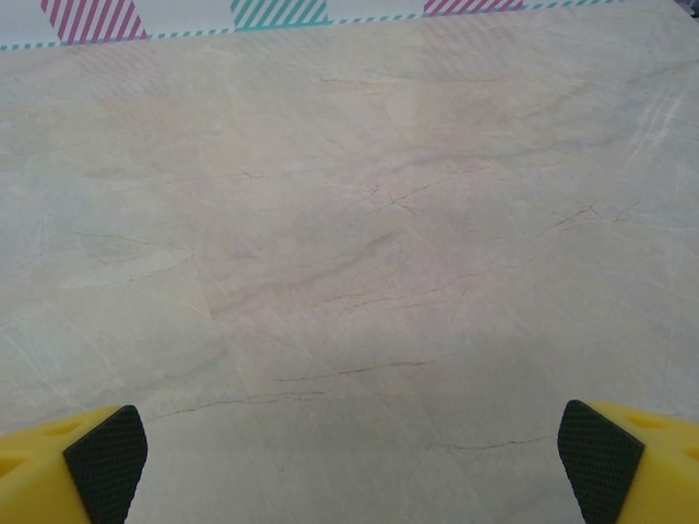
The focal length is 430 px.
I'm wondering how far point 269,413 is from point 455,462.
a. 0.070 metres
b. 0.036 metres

a.

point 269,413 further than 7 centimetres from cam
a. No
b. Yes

b.

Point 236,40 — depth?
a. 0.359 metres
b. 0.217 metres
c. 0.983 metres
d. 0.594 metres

a.

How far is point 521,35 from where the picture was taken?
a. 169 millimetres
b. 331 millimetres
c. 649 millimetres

b.

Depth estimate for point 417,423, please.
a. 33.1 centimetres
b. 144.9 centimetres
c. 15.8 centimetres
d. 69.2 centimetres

c.

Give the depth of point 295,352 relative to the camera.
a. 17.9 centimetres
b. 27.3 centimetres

a.

